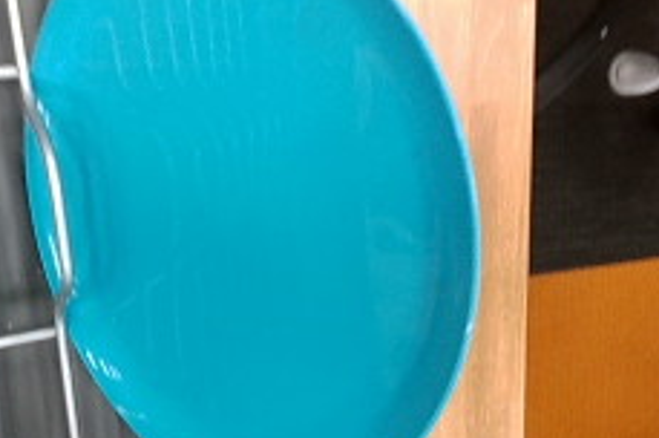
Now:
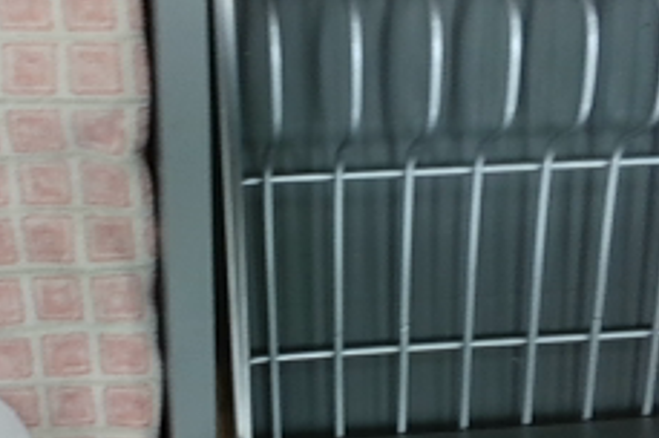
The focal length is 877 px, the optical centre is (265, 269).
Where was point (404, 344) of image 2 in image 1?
out of view
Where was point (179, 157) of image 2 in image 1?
out of view
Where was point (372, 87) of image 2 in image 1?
out of view
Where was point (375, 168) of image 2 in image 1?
out of view
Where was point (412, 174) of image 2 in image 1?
out of view
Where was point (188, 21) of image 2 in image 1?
out of view
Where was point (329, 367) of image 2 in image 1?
out of view
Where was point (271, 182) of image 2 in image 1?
out of view
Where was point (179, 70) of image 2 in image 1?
out of view
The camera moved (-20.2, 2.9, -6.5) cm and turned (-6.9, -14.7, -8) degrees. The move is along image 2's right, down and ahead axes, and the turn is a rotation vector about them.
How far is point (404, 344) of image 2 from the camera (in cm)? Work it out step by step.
Match in image 1: out of view, so can't triangulate
Depth ≈ 40.2 cm
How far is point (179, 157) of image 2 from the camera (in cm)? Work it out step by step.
Match in image 1: out of view, so can't triangulate
Depth ≈ 29.1 cm
